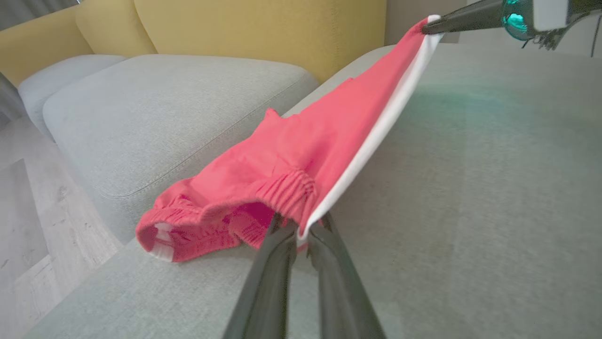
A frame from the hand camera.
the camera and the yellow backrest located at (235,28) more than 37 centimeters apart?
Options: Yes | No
Yes
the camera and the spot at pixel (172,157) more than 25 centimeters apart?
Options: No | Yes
Yes
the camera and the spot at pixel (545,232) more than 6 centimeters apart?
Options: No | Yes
Yes
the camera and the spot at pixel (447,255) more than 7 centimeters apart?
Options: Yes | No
Yes
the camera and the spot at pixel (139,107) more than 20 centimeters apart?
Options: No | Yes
Yes
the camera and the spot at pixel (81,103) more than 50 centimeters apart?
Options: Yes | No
Yes
